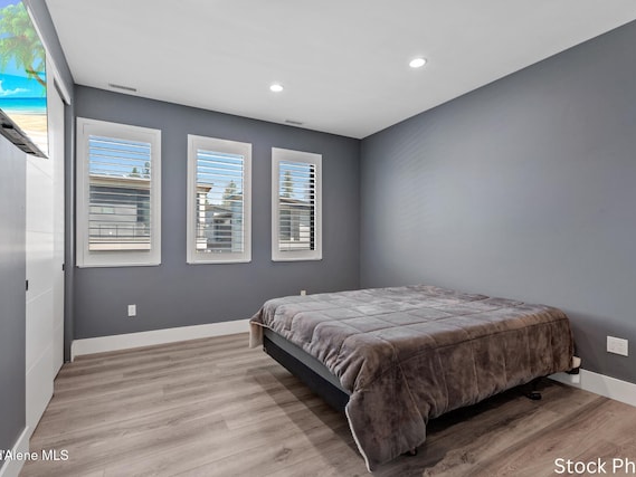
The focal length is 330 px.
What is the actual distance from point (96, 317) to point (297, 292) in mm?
2399

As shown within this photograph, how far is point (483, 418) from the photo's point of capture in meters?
2.22

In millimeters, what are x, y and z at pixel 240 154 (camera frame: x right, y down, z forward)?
(-999, -1082, 4219)

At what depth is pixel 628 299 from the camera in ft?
8.03

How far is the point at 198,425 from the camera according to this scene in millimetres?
2100

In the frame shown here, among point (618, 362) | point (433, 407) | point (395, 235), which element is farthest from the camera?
point (395, 235)

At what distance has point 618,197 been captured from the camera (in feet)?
8.25

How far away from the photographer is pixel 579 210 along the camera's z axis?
272 centimetres

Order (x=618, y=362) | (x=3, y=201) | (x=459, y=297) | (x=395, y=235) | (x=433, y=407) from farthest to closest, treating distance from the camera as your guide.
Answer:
(x=395, y=235) > (x=459, y=297) > (x=618, y=362) > (x=433, y=407) > (x=3, y=201)

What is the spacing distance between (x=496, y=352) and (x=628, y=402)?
3.79 feet

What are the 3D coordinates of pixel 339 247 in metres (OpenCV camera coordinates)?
(0.32, 0.14, 5.08)

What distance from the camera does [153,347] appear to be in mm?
3555

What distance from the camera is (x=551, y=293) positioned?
9.48ft

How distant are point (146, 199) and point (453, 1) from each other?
11.0 feet

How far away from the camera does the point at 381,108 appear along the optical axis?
13.3 ft

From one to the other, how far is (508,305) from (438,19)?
2335 millimetres

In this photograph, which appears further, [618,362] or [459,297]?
[459,297]

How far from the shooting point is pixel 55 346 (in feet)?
8.92

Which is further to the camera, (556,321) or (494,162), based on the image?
(494,162)

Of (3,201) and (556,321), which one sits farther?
(556,321)

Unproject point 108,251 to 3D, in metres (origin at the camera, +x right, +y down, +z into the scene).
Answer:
(-2.22, 0.14, 3.44)

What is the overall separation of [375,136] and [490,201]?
2170mm

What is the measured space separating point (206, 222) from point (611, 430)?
156 inches
